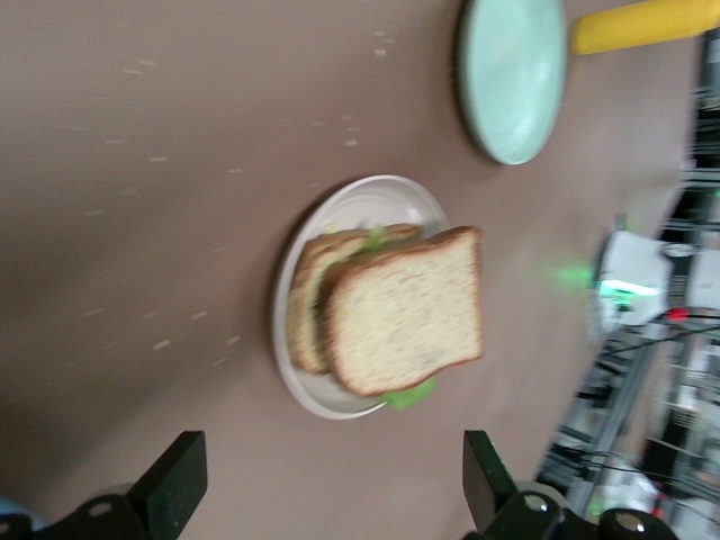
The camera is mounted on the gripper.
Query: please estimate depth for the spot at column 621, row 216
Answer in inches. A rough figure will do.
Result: 35
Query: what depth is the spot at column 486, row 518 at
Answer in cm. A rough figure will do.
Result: 12
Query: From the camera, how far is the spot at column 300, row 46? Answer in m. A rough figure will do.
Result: 0.29
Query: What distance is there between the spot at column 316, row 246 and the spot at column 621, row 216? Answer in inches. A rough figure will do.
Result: 33
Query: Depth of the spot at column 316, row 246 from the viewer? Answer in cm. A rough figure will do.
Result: 30
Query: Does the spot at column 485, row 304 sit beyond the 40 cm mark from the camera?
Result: yes
